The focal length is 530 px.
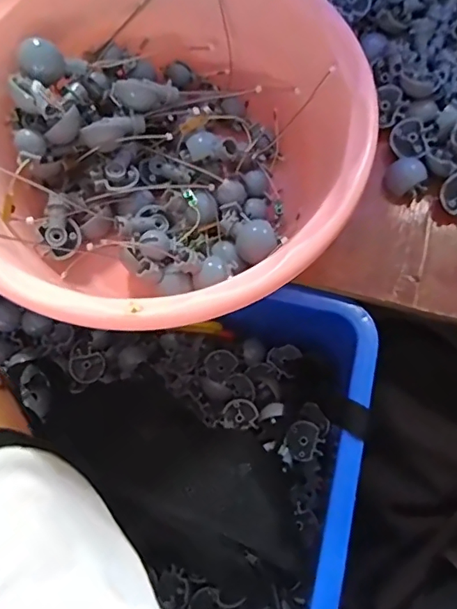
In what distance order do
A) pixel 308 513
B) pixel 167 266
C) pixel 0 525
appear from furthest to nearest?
pixel 308 513 > pixel 167 266 > pixel 0 525

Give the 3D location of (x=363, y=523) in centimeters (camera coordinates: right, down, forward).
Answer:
(12.3, 20.0, 47.4)

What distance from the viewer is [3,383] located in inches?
17.14

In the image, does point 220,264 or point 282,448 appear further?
point 282,448

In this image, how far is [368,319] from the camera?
459 mm

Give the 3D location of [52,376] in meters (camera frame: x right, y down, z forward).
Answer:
(-0.192, 0.079, 0.573)

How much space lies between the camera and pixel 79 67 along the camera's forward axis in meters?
0.455

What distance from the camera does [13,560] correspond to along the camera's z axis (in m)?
0.337

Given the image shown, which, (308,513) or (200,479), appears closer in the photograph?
(200,479)

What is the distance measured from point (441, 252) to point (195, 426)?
0.271m

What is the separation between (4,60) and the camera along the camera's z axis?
435 millimetres

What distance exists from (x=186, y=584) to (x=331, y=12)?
1.641 ft

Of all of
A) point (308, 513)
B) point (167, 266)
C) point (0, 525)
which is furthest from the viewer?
point (308, 513)

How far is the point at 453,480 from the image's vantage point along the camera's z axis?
0.460m

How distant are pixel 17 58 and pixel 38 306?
0.767 feet

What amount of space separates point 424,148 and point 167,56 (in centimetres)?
25.3

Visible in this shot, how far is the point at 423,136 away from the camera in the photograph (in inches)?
19.35

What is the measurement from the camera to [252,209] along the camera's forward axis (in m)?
0.460

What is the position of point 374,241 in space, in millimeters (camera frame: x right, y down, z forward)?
(132, -56, 477)

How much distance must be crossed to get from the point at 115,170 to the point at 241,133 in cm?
12.8

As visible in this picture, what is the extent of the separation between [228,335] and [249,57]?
27.3 centimetres

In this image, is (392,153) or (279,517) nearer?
(279,517)

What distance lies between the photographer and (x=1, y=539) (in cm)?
34.0
